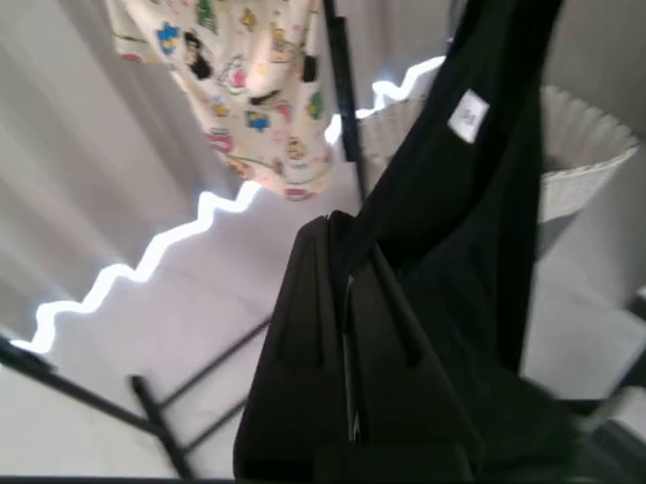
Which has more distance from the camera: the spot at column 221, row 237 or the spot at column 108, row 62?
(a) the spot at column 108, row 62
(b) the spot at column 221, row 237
b
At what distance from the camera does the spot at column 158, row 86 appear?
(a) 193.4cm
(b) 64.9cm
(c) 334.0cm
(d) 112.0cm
d
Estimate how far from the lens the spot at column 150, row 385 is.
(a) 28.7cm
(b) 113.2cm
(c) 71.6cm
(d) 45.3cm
b
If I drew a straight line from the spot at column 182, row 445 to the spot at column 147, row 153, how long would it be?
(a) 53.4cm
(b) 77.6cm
b
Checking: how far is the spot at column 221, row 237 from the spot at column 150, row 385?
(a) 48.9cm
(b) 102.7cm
a
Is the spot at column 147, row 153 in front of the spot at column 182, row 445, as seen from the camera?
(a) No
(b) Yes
a
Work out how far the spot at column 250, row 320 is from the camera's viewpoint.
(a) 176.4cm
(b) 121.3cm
b
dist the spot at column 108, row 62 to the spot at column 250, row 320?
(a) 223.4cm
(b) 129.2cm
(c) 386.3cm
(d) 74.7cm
d
